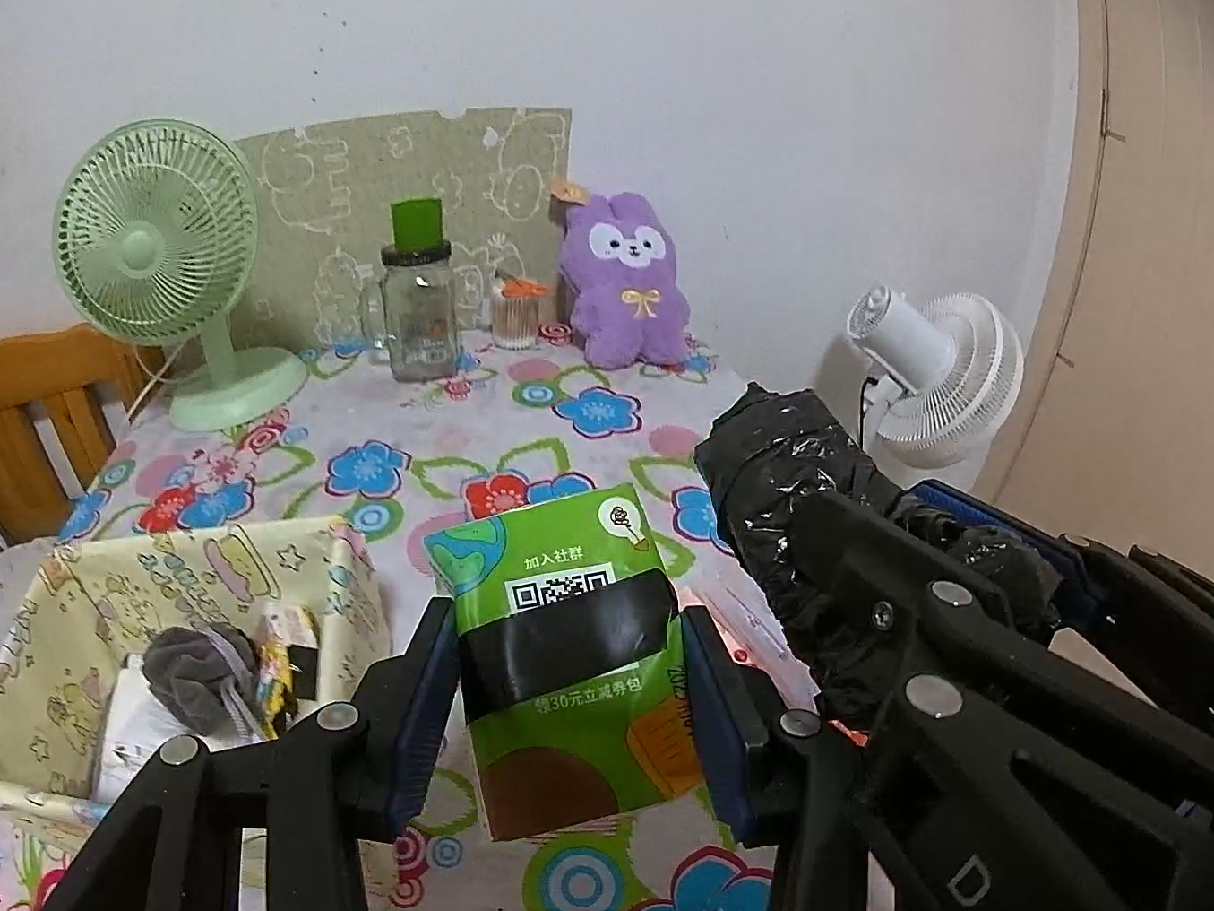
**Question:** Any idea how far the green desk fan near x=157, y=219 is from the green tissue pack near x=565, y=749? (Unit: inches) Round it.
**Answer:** 19 inches or so.

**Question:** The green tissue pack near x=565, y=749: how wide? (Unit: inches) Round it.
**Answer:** Best guess: 2 inches.

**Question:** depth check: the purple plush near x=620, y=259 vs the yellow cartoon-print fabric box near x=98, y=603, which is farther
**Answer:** I think the purple plush.

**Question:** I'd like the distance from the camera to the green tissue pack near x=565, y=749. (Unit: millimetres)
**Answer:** About 99 millimetres.

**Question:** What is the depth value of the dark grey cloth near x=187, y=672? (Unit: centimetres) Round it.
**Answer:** I'd say 20 centimetres.

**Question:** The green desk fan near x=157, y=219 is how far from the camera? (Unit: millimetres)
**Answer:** Approximately 326 millimetres.

